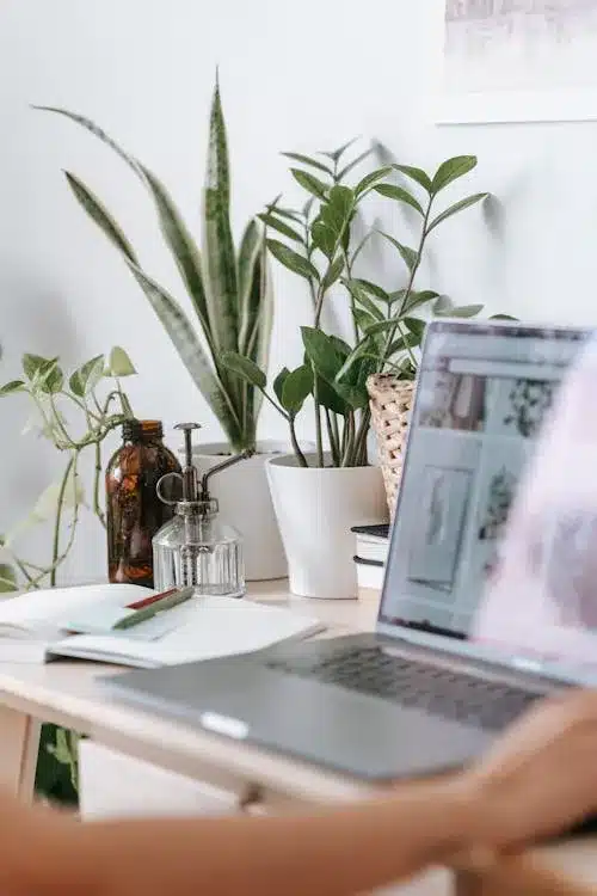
Looking at this photo, what's the depth of the laptop seen at <423, 589>, in meters? Return JSON.
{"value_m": 1.99}
Compute the depth of the amber glass bottle in camera coordinates. (Unit: meters) Return JSON.
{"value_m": 2.37}
Which is at less depth: the spot at <30, 63> or the white ceramic pot seen at <324, 521>? Return JSON.
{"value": "white ceramic pot seen at <324, 521>"}
Estimate how far from the lens the woven basket planter is. (Unit: meters) Return JSON.
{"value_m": 2.23}
